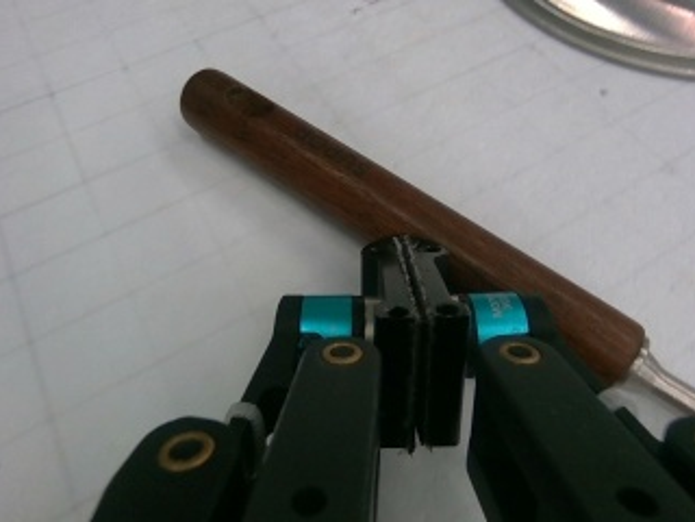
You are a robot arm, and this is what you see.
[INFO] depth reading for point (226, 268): 11.7 cm
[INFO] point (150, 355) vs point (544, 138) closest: point (150, 355)
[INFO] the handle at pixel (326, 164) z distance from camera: 11.6 cm
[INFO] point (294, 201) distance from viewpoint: 12.7 cm
